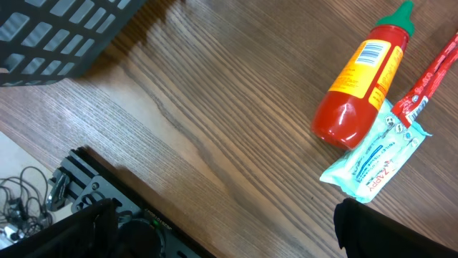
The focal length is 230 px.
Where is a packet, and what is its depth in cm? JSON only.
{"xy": [363, 170], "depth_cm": 28.1}
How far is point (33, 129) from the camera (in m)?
0.332
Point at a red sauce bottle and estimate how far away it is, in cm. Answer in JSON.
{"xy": [351, 104], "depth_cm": 24.7}
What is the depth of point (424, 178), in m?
0.305
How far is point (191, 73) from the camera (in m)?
0.310
